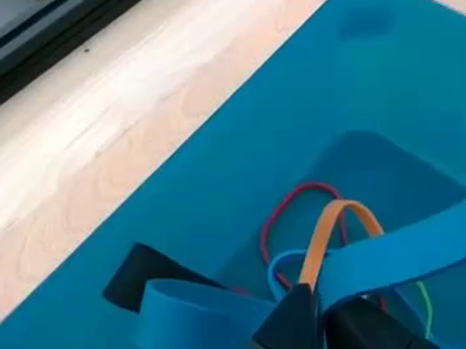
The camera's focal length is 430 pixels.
If you want to line up with the teal bin at [405, 107], is it a left or a right move?
Options: right | left
right
Report the teal bin at [405, 107]'s offset above or below the gripper's aim line in the gripper frame.
Options: 4 cm up | 4 cm down
4 cm up
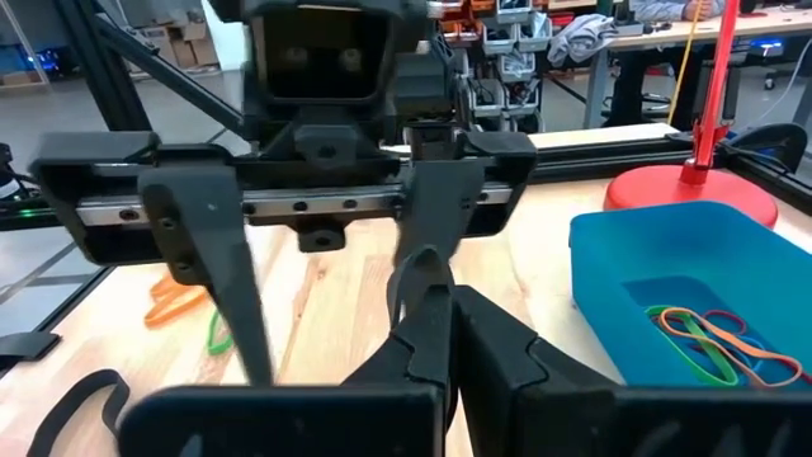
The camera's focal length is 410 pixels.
If you want to line up with the small shallow teal-blue plastic bin at [687, 254], is it a left or a right move?
Options: left | right
right
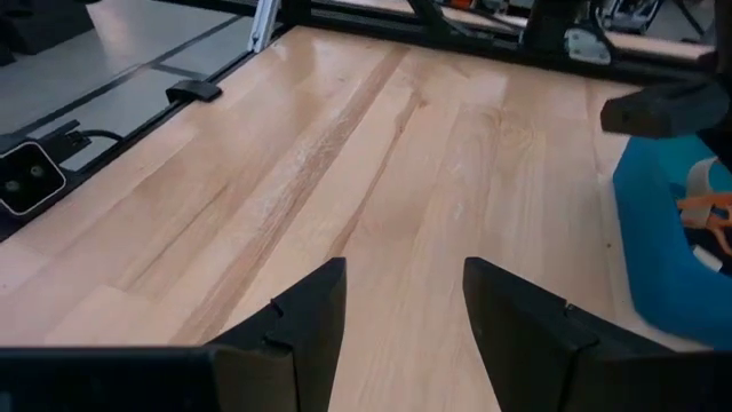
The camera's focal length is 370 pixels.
If you want to line up with the small shallow teal-blue plastic bin at [679, 291], is it a left or a right move?
Options: left | right
right
